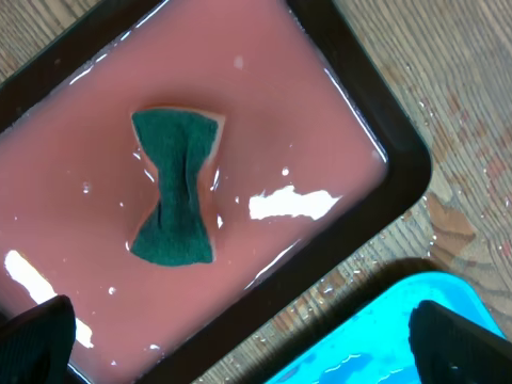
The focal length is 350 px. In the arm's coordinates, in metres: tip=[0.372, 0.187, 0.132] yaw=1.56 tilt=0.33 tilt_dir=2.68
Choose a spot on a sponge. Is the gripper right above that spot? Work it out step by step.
Sponge: pixel (176, 132)
Where the gripper would land: (211, 213)
Error right in the picture ≈ -0.021 m
Error up in the picture ≈ 0.051 m
Picture right, in the arm's axes = (cos(yaw), sin(yaw)) = (cos(1.56), sin(1.56)) = (0.011, 1.000)
Picture up, in the arm's axes = (-sin(yaw), cos(yaw)) = (-1.000, 0.011)
Move = error right · picture right + error up · picture up = -0.021 · (0.011, 1.000) + 0.051 · (-1.000, 0.011) = (-0.051, -0.020) m
New position = tip + move = (0.372, 0.187) + (-0.051, -0.020) = (0.321, 0.167) m
Length of the move = √((-0.051)² + (-0.020)²) = 0.055 m
Lined up (within 0.02 m)? 0.055 ≥ 0.02, so no
